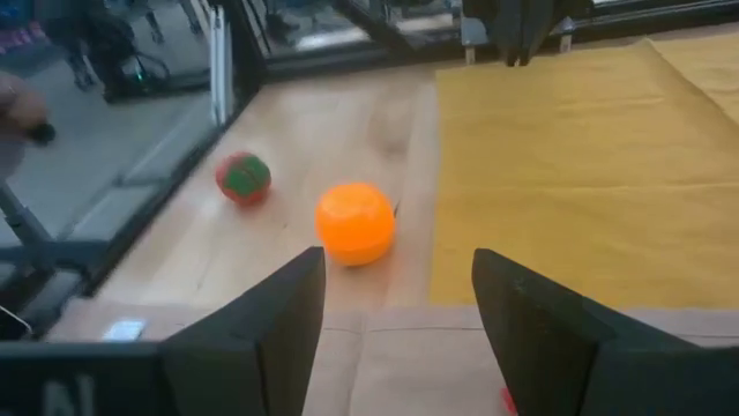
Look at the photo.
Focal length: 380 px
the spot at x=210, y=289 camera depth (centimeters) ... 26.9
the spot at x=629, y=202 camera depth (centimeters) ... 24.5
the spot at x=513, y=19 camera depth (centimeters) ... 21.3
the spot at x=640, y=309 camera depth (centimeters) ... 19.3
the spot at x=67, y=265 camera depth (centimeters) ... 29.7
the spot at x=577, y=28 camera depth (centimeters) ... 42.4
